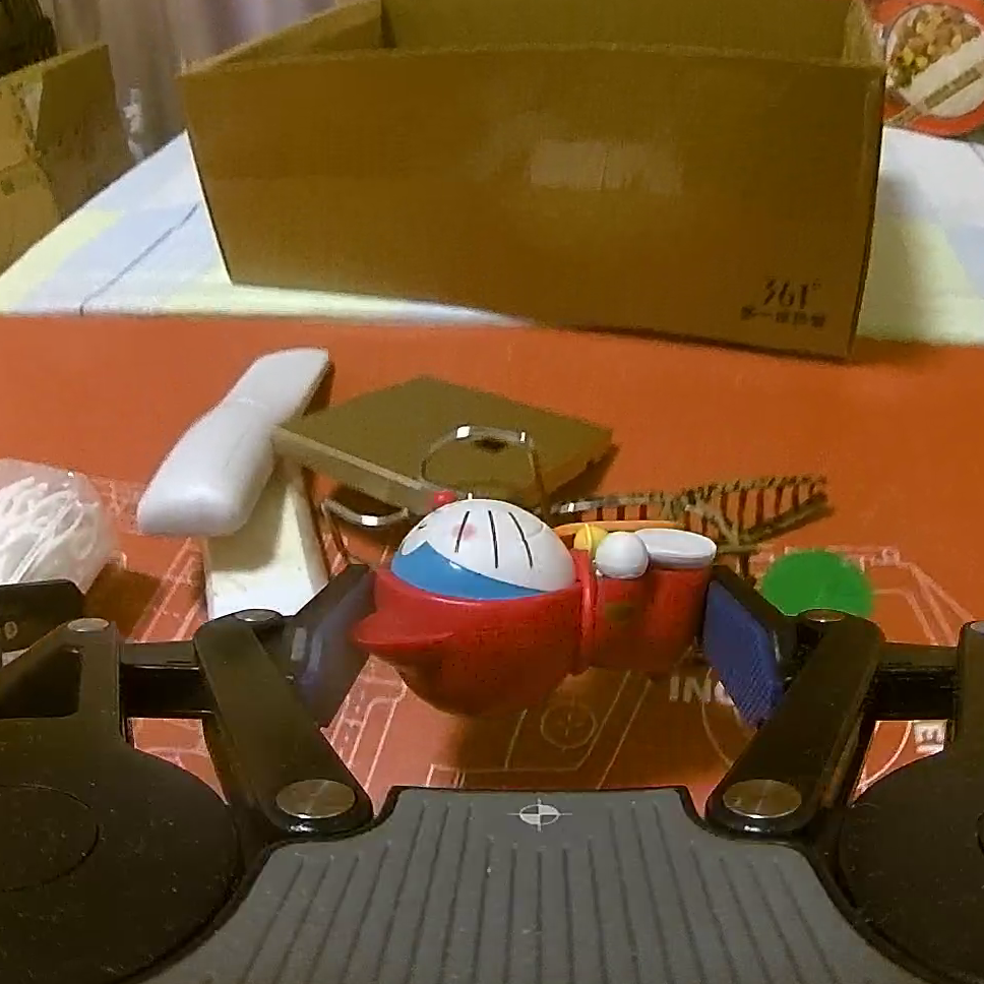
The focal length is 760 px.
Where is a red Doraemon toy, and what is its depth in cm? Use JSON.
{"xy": [491, 609], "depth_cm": 11.7}
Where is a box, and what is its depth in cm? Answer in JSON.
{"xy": [650, 155], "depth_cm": 28.3}
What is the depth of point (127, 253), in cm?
46.7
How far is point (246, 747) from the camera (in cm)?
6.4
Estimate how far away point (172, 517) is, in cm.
21.1
